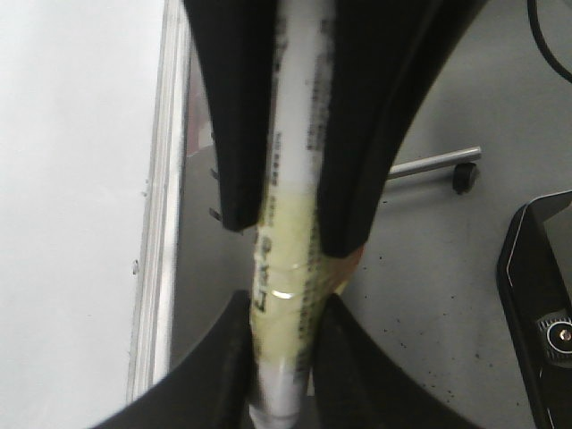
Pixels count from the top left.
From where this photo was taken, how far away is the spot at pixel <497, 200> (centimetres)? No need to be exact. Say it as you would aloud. one hundred four centimetres
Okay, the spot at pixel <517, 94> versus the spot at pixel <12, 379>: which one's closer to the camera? the spot at pixel <12, 379>
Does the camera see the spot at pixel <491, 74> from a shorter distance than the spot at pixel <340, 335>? no
